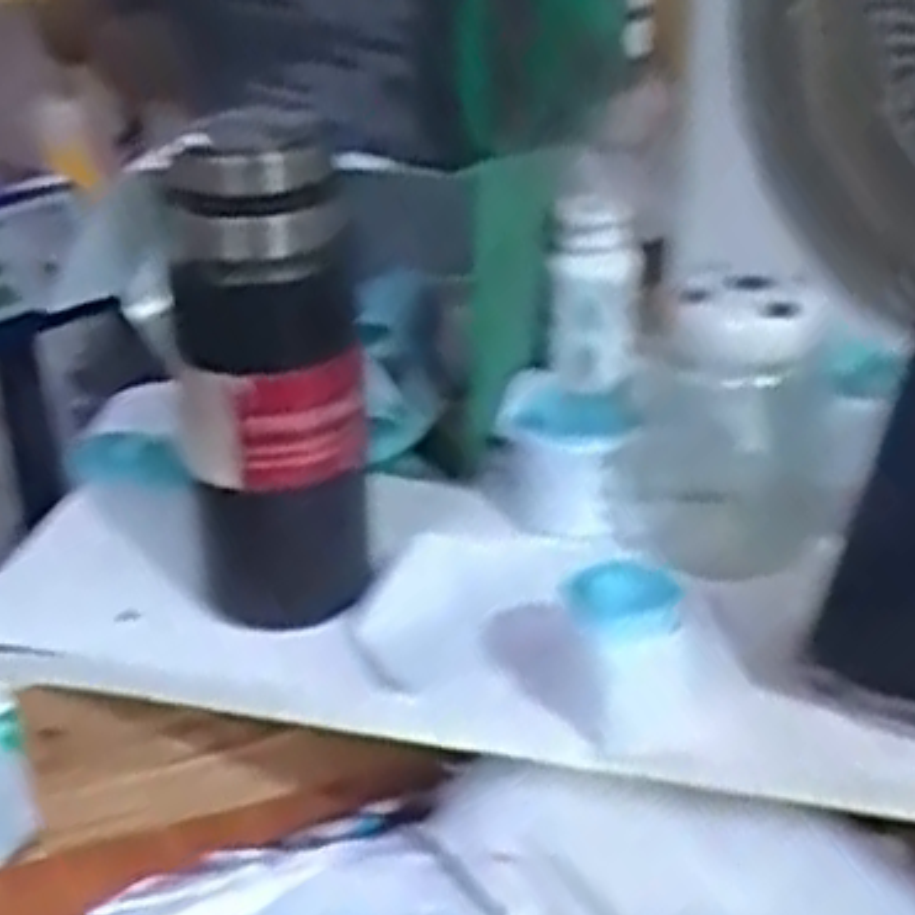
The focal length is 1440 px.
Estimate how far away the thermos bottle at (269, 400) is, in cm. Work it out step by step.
Edge pixels: (250, 111), (285, 630)
Real span ~ 22.4 cm
Span in pixels = sqrt((285 - 250)**2 + (630 - 111)**2) = 520 px
Distance from the camera = focal length * real span / span in pixels = 1440 * 22.4 / 520 = 62.0 cm
